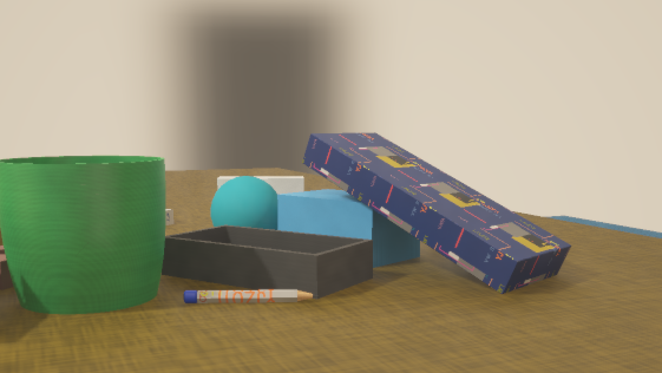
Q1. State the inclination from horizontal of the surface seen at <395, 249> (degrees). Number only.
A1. 90

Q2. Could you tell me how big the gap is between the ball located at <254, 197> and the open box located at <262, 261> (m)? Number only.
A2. 0.029

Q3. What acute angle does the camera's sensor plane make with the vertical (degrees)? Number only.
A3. 5

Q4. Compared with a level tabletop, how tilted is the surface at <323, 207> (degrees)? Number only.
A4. 90

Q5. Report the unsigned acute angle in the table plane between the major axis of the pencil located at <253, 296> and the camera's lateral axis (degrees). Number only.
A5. 2

